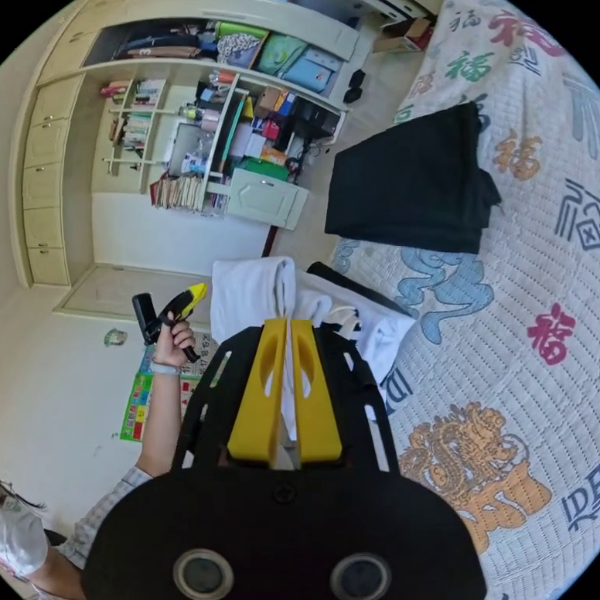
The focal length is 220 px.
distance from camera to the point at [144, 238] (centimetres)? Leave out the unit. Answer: 204.9
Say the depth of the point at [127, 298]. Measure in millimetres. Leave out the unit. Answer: 1788
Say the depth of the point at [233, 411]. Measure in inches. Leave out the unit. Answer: 2.6
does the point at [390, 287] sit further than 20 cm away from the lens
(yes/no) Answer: yes
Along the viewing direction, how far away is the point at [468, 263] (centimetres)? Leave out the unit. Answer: 27.7
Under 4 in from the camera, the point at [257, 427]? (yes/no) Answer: yes
